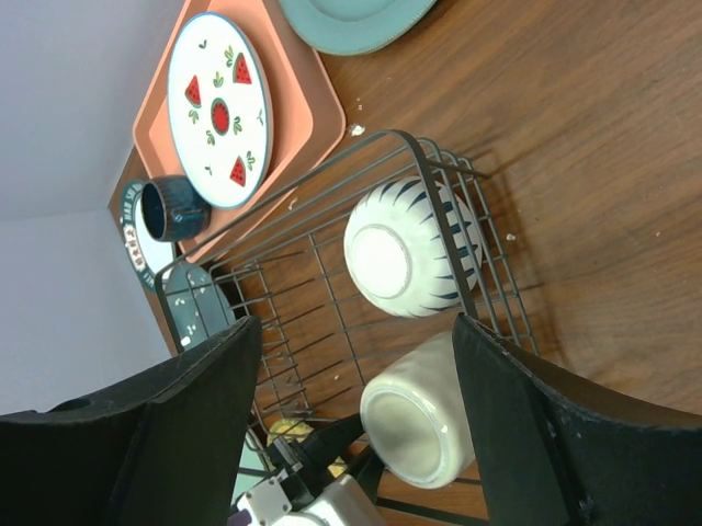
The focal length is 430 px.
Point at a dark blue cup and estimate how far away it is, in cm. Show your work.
Location: (177, 214)
Edges: (176, 175), (176, 241)
Size in the image = 241 - 175 = 66 px
Physical size: about 8.2 cm
Depth = focal length * physical size / size in the image = 430 * 8.2 / 66 = 53.4 cm
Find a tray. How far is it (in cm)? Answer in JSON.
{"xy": [310, 121], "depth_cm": 38.0}
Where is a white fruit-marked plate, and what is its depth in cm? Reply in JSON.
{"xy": [221, 117], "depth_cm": 48.7}
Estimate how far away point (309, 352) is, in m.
0.526
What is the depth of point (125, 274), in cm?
87.2
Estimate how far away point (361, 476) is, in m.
0.290
